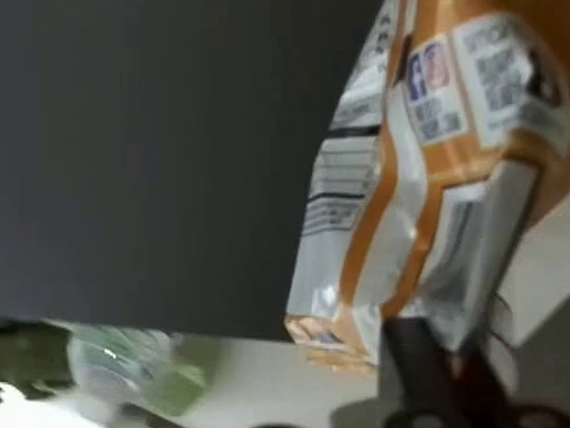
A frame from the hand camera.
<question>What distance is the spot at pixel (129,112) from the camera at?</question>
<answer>42.0 centimeters</answer>
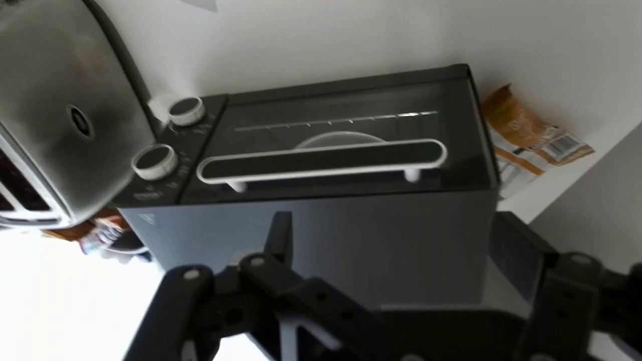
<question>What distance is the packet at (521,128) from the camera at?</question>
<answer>42.5 centimeters</answer>
